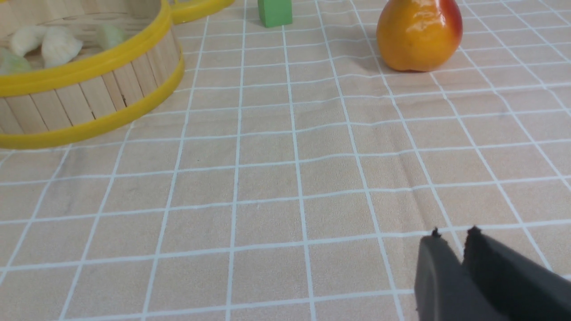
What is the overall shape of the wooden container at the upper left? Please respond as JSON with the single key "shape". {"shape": "round"}
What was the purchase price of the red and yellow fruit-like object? The photo cannot show its price.
Depth estimate for the spot at pixel <366, 278>, please. roughly 245 mm
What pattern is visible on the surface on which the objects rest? The surface has a grid of beige tiles separated by pale lines.
Camera distance of the spot at pixel <277, 150>? roughly 334 mm
So how far away from us is the spot at <417, 34> in this picture? roughly 362 mm
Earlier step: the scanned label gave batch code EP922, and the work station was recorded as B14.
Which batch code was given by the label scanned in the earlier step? Batch code EP922
